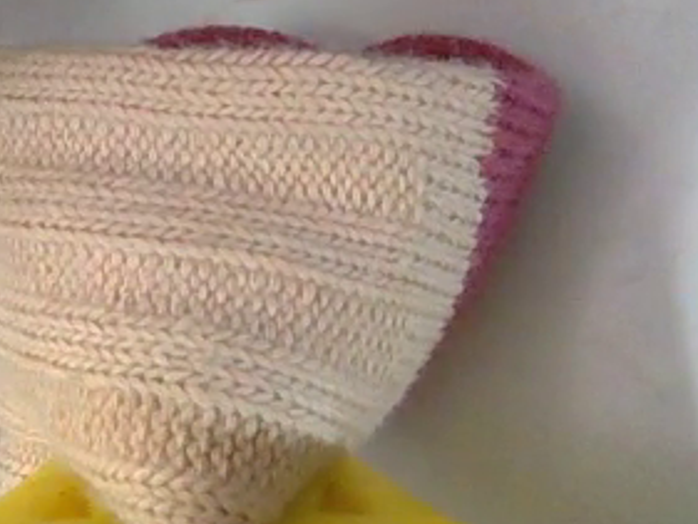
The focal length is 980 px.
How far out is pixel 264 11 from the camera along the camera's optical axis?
0.119 m

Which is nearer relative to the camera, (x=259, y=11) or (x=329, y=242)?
(x=329, y=242)

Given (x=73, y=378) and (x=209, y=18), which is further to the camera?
(x=209, y=18)

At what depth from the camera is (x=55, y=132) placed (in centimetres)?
8.0

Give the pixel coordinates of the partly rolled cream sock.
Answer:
(219,279)

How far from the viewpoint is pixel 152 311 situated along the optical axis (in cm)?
7.5

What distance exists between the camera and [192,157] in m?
0.077

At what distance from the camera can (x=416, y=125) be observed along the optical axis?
0.077 meters

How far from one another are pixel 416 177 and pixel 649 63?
0.034m

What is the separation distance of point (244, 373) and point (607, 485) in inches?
1.69

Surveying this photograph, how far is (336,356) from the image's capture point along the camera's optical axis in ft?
0.257

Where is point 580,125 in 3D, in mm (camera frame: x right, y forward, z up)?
(23, 102, 14)

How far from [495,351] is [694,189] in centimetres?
2.5

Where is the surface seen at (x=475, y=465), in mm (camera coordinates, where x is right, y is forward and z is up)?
(13, 107, -21)

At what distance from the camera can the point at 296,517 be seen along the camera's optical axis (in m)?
0.082

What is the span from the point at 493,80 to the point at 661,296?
30 mm

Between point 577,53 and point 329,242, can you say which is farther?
point 577,53

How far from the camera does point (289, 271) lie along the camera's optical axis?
0.251ft
